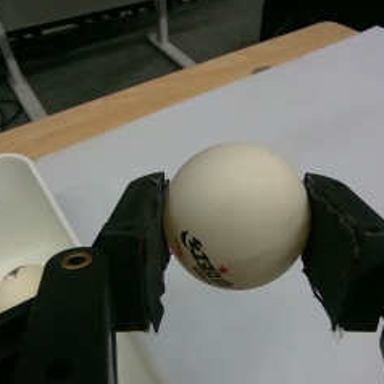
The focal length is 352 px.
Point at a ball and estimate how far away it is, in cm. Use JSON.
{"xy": [239, 215], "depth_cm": 8.4}
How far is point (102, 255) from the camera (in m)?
0.072
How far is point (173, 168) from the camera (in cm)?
35.7
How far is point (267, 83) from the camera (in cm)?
47.6
